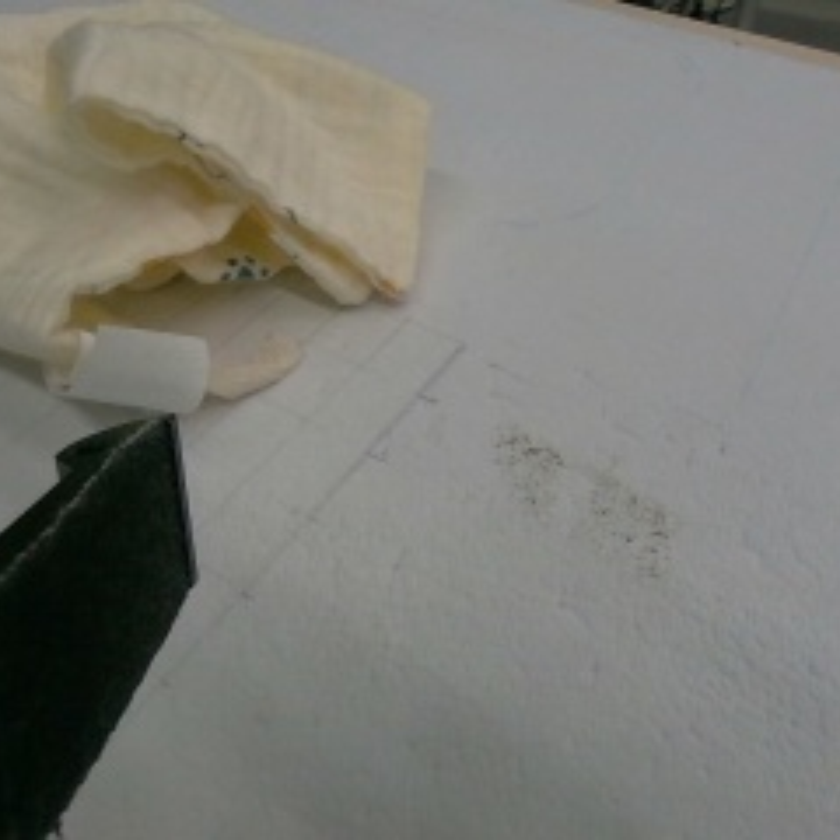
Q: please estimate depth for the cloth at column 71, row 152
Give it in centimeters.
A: Maybe 20.1 centimeters.
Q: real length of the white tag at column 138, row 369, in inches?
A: I'd guess 1.2 inches.
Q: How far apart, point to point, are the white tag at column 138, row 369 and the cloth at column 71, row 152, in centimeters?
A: approx 6.6 centimeters
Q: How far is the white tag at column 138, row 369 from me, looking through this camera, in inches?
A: Roughly 7.2 inches.
